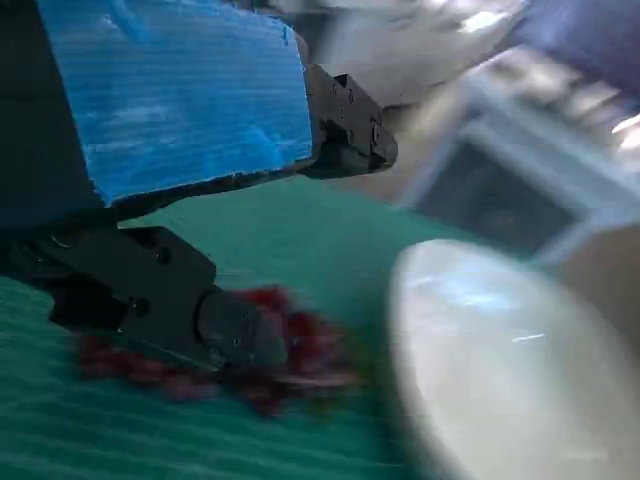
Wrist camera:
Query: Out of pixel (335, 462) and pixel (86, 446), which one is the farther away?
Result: Pixel (335, 462).
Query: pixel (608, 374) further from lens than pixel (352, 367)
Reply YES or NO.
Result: YES.
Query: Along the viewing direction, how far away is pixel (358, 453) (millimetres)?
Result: 246mm.
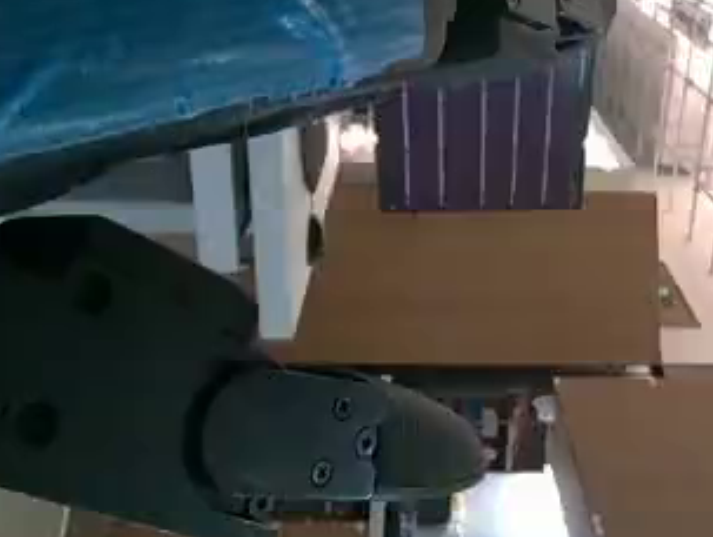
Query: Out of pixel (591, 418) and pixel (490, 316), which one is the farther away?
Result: Pixel (490, 316).
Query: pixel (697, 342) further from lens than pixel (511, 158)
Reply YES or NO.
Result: YES.
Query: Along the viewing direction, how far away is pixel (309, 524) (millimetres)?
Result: 2629mm.
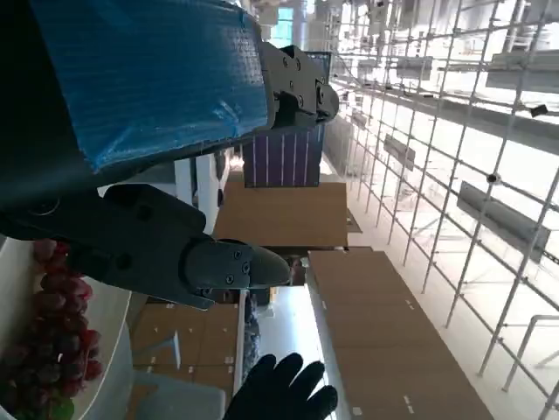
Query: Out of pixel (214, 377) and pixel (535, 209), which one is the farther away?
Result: Pixel (535, 209).
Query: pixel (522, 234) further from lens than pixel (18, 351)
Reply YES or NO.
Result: YES.
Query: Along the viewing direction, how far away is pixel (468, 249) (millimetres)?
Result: 3279mm.
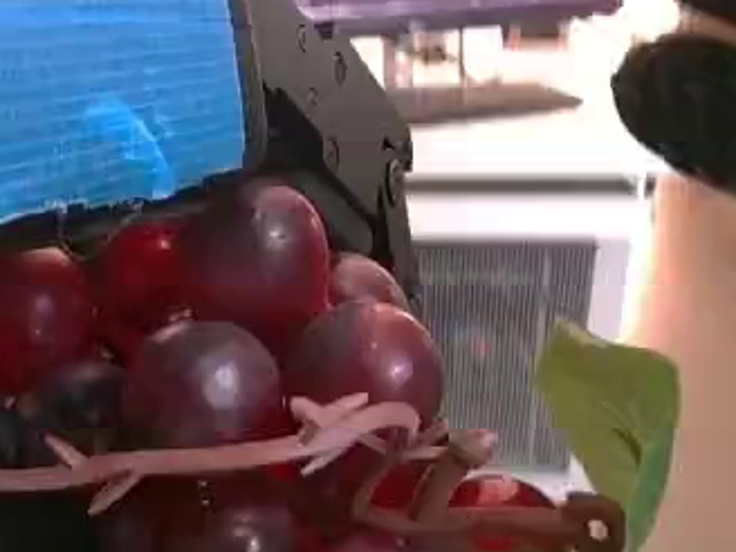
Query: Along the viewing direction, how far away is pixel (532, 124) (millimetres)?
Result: 1263mm.
